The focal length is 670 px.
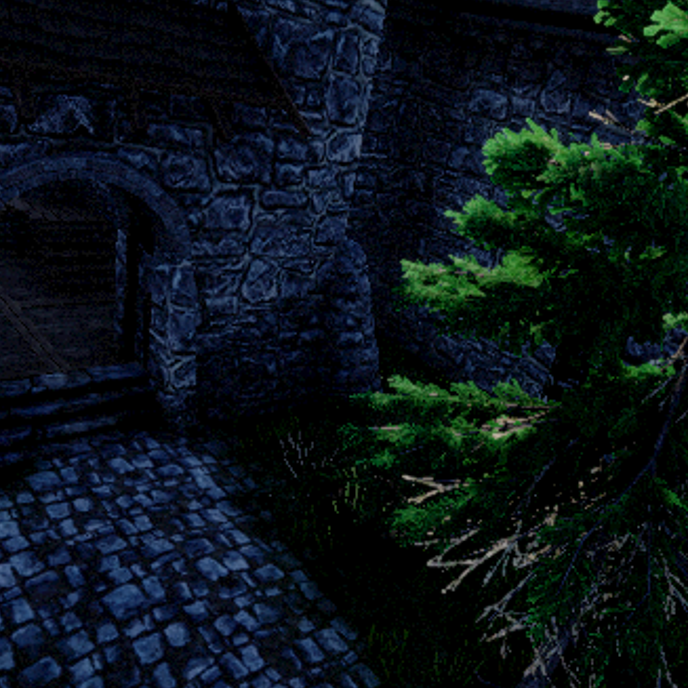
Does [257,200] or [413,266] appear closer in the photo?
[413,266]

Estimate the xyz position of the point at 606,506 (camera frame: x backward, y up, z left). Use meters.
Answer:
(-4.41, -1.11, -1.80)

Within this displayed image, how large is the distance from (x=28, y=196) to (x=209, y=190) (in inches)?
328

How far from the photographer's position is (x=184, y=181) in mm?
10449

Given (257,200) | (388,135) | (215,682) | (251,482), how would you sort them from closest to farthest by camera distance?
(215,682), (251,482), (257,200), (388,135)

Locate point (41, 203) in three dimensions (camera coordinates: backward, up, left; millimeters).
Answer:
(-16823, 3265, 7142)

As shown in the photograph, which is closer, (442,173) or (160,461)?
(160,461)

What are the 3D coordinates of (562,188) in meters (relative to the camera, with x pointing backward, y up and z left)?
(-3.58, 0.81, -1.17)

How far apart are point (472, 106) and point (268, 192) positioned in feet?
21.5

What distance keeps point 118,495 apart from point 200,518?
4.05ft

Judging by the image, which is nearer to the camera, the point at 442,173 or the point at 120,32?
the point at 120,32

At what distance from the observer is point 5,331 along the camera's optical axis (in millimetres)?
12705

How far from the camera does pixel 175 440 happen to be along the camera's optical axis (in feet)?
37.4

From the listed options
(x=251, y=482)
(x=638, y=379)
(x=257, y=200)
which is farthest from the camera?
(x=257, y=200)

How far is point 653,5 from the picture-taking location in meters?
4.65

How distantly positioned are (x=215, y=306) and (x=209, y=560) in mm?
4623

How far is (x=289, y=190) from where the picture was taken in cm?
1166

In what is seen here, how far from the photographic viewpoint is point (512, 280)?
17.8 feet

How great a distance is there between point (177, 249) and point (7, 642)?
234 inches

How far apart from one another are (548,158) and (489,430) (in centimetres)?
208

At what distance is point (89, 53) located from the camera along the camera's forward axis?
27.9 feet

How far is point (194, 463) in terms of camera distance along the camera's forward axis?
10.8m

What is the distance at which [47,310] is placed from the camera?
1386cm
